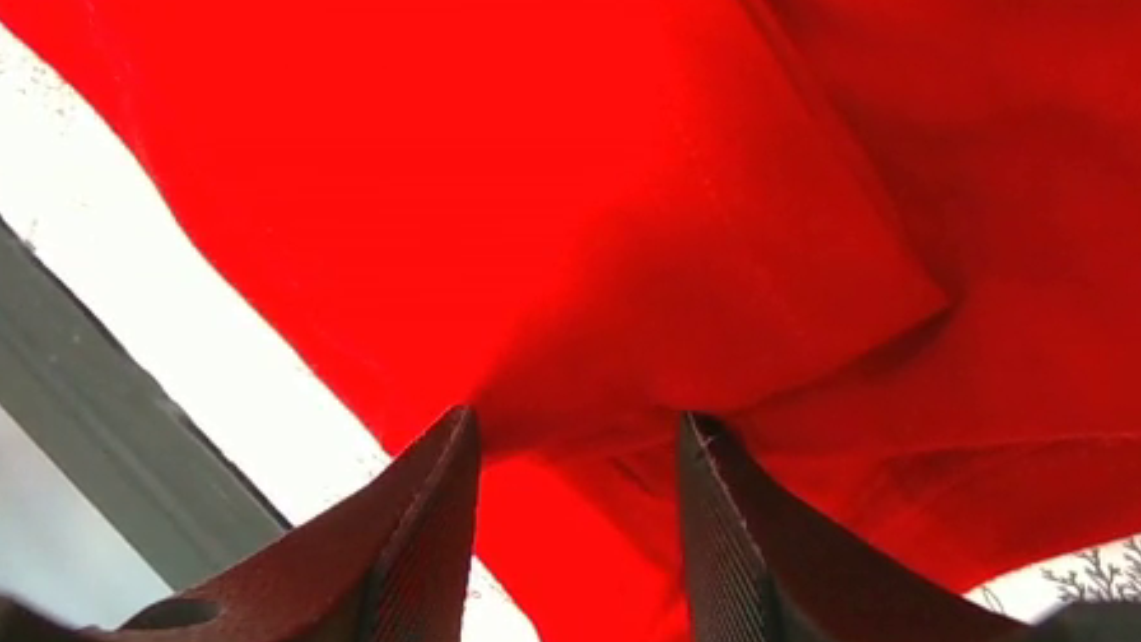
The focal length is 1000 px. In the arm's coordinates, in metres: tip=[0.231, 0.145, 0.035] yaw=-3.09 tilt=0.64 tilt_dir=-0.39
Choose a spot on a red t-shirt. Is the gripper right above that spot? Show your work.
Red t-shirt: pixel (406, 6)
Where the gripper would land: (576, 425)
Gap right in the image ≈ -0.027 m
Gap up in the image ≈ 0.058 m
Image right, in the arm's axes = (cos(yaw), sin(yaw)) = (cos(-3.09), sin(-3.09)) = (-0.999, -0.052)
Image up, in the arm's axes = (-sin(yaw), cos(yaw)) = (0.052, -0.999)
Move = gap right × image right + gap up × image up = -0.027 × (-0.999, -0.052) + 0.058 × (0.052, -0.999) = (0.030, -0.057) m
Goal = tip + move = (0.231, 0.145) + (0.030, -0.057) = (0.261, 0.088) m
Distance to move = √(0.030² + (-0.057)²) = 0.064 m
Lined up (within 0.02 m)? 0.064 ≥ 0.02, so no
